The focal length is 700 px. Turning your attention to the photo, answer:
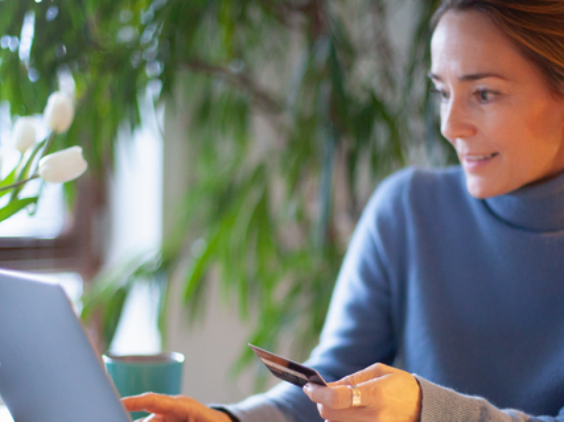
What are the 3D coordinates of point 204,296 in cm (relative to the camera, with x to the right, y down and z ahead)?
(-19, 21, 173)

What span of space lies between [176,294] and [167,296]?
578 mm

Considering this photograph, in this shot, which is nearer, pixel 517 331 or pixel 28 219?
pixel 517 331

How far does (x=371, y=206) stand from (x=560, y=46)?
40cm

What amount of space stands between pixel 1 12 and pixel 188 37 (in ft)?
1.12

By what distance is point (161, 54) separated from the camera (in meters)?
1.39

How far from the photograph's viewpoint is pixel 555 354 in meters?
1.00

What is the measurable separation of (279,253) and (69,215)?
3.19 feet

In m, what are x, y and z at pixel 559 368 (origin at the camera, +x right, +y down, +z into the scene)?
(0.40, 0.23, 0.98)

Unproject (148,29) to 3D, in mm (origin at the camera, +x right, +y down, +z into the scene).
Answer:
(-265, -362, 1402)

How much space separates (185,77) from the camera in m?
1.63

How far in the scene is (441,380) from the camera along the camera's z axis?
103cm

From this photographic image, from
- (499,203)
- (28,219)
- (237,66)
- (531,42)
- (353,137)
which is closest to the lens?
(531,42)

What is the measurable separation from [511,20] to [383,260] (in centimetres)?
41

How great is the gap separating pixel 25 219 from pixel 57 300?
5.75 ft

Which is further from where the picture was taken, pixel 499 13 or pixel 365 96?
pixel 365 96

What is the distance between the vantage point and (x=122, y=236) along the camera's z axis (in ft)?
7.69

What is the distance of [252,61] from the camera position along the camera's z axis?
176cm

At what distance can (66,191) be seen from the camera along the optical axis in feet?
5.00

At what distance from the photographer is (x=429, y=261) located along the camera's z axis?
3.59ft

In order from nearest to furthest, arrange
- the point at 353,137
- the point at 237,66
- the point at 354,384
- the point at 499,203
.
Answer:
the point at 354,384 → the point at 499,203 → the point at 353,137 → the point at 237,66

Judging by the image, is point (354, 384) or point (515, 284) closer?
point (354, 384)

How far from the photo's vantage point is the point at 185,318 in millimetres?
2212
